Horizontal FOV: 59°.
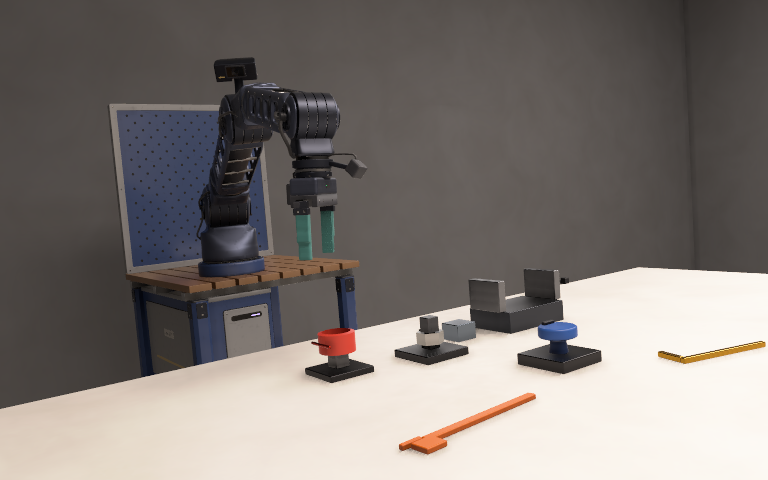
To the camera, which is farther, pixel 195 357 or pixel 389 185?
pixel 389 185

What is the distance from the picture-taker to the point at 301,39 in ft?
12.072

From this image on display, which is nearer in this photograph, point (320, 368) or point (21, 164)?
point (320, 368)

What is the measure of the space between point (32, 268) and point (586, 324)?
2452 millimetres

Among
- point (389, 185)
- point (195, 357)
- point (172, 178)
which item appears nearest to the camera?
point (195, 357)

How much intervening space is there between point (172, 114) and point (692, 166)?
196.81 inches

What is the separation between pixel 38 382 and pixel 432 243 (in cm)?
231.1

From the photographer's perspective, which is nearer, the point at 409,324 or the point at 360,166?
the point at 360,166

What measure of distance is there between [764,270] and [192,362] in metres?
5.172

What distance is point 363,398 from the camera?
104.2 centimetres

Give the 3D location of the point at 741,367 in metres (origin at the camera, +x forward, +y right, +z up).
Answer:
(1.048, 0.555, -0.198)

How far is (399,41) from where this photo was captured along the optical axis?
160.37 inches

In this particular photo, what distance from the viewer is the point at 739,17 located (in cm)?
552.6

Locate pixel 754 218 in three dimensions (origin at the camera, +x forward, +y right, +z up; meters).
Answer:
(5.599, 3.072, 0.178)

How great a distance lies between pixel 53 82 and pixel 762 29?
17.016 feet

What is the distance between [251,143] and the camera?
5.416ft

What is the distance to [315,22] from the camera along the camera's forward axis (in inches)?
146.84

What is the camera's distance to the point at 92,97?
120.24 inches

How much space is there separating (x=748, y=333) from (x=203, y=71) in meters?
2.816

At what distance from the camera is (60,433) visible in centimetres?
98.8

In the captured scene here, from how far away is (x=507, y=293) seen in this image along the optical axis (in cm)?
464.9

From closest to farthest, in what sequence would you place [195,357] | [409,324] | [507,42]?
[409,324] < [195,357] < [507,42]

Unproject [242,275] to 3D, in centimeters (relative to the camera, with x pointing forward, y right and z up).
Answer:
(199.4, -41.8, -10.5)
